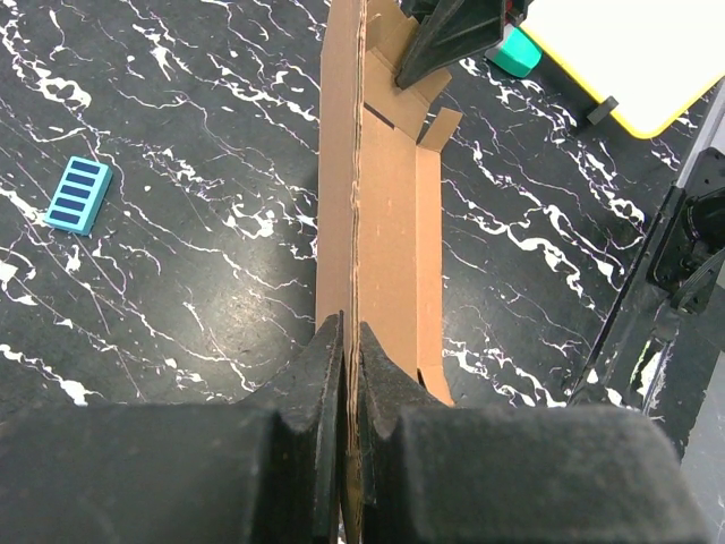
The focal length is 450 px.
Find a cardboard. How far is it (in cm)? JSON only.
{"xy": [378, 214], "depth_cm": 33.0}
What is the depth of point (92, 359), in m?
0.332
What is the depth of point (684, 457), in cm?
42.0
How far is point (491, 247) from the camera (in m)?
0.427
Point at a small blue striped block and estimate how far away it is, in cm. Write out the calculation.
Location: (79, 195)
Edge pixels: (65, 229), (93, 161)
Size in the image = sqrt((93 - 65)^2 + (229 - 161)^2) = 74 px
Physical size: about 5.9 cm
Depth = focal length * physical size / size in the image = 450 * 5.9 / 74 = 35.9 cm
